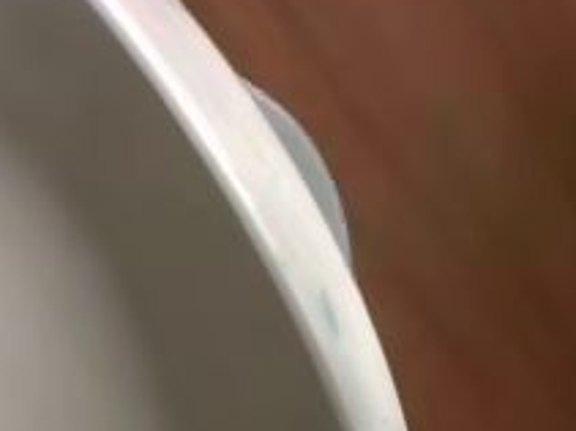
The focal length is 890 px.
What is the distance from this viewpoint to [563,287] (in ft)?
1.906

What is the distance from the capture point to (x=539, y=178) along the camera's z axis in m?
0.559

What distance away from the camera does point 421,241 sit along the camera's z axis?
0.471 m

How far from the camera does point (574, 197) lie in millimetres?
593

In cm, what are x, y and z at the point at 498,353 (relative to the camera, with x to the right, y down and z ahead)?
(12.9, 8.4, 52.6)

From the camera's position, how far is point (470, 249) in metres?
0.503

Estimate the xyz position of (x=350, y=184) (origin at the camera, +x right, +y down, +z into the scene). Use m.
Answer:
(0.032, -0.015, 0.430)

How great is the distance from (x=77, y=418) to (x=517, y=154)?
44.5 centimetres

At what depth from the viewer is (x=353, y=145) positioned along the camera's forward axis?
0.432m

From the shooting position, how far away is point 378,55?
0.445 m

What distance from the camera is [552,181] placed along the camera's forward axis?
57.0 centimetres

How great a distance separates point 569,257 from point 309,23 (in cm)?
27.8

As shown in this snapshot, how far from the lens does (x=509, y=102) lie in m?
0.531

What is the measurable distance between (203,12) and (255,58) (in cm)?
3.1

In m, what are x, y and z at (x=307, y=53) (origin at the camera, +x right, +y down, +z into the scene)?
(0.010, -0.074, 0.410)
